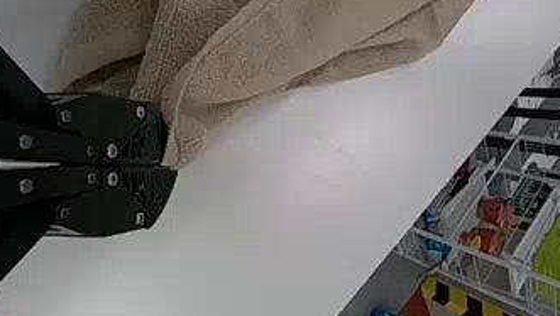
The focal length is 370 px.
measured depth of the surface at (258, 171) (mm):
322
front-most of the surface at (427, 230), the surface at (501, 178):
surface at (427, 230)
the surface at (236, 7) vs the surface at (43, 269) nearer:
surface at (43, 269)
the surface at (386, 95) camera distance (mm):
404
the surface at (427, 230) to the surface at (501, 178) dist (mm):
947
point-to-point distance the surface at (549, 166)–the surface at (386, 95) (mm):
3077
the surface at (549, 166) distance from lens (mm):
2746
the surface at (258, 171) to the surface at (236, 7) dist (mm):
133
